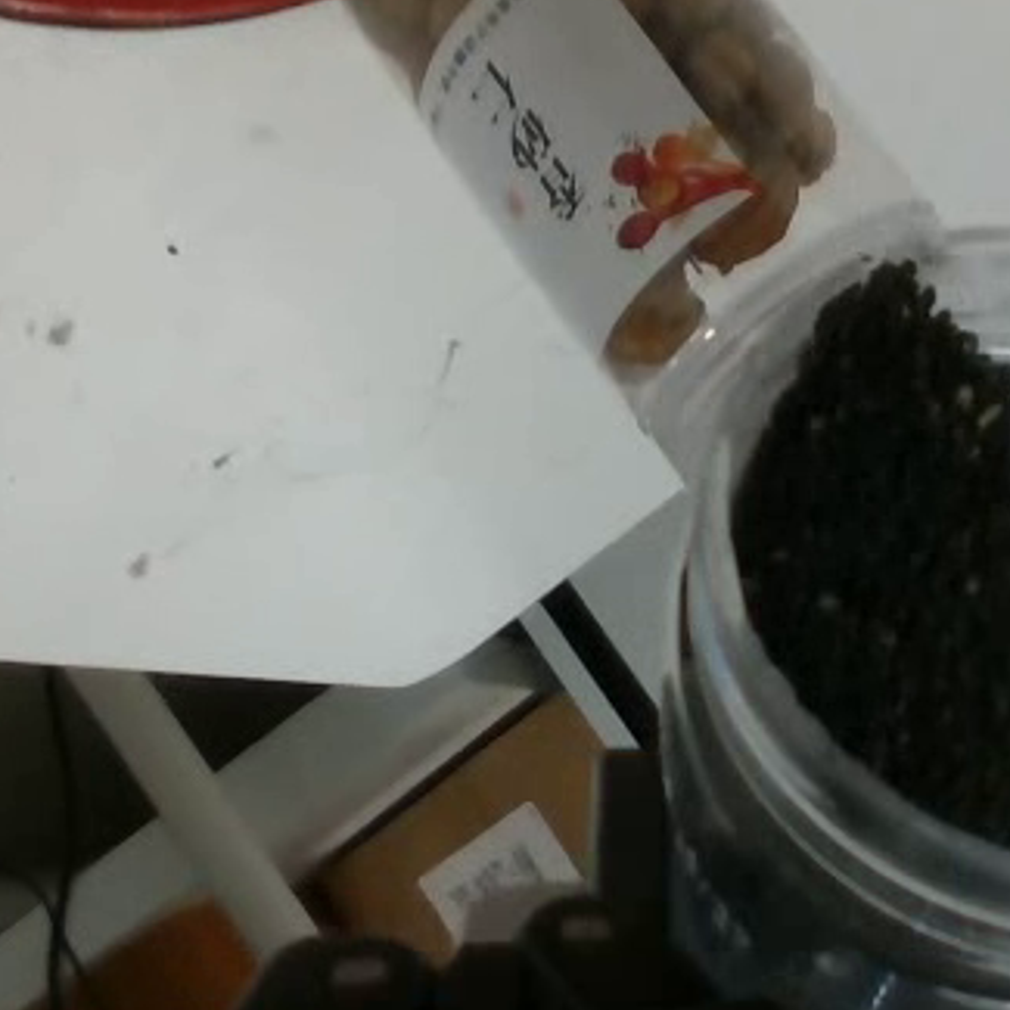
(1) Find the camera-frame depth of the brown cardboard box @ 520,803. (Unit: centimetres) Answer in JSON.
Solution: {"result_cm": 129.5}
